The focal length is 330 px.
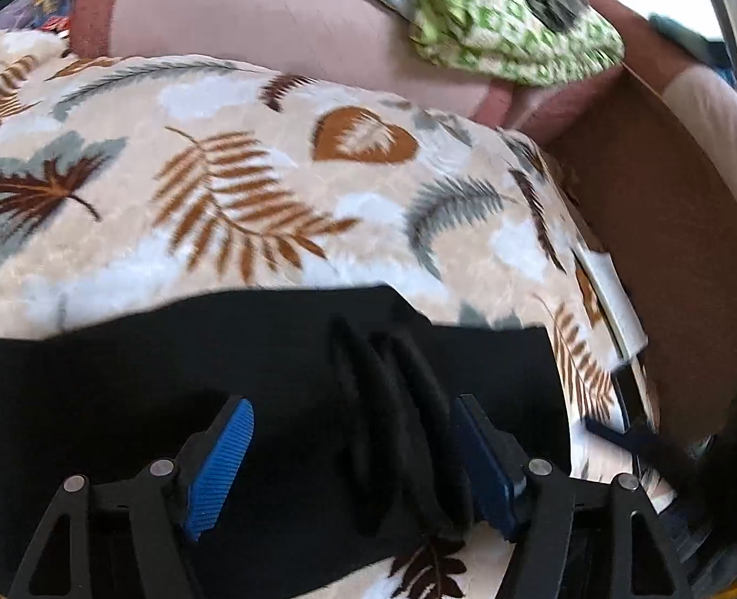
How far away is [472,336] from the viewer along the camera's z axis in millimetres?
204

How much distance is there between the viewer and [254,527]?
0.370ft

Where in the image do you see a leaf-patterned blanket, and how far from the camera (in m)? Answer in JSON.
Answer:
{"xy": [216, 217], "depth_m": 0.206}

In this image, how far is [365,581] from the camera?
0.133 metres

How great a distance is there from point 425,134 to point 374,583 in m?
0.476

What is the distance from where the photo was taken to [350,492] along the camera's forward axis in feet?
0.460

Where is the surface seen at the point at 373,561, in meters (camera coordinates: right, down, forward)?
(0.005, 0.134, 0.132)

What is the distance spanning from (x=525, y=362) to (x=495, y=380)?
0.123 feet

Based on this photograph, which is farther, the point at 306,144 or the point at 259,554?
the point at 306,144

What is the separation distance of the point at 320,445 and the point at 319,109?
344 millimetres

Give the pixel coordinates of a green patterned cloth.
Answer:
(513, 28)

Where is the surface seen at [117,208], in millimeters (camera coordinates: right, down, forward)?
(-168, -64, 172)

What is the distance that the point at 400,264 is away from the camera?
25.5cm

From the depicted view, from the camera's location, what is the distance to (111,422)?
106mm

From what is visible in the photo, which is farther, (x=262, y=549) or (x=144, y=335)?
(x=144, y=335)

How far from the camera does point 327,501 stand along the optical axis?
133 millimetres

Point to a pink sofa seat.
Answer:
(259, 18)

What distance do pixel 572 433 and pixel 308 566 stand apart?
27.5 cm

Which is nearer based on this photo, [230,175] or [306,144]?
[230,175]

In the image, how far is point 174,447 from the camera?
4.55 inches
